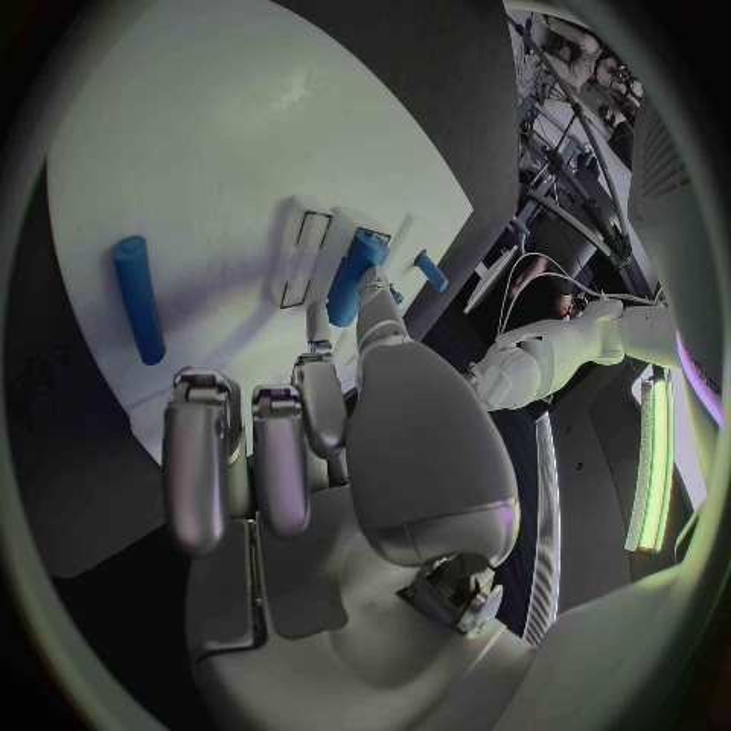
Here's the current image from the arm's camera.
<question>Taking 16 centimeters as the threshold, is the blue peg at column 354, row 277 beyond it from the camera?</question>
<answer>No.</answer>
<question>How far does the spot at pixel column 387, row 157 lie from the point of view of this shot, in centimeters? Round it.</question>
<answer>Roughly 11 centimeters.</answer>
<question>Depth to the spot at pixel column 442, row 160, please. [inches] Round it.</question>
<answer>Roughly 5 inches.</answer>
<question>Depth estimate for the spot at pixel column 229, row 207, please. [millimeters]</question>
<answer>Roughly 70 millimeters.</answer>
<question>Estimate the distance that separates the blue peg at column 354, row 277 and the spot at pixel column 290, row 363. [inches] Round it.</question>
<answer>Roughly 5 inches.</answer>
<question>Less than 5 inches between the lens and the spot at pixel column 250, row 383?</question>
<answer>No.</answer>
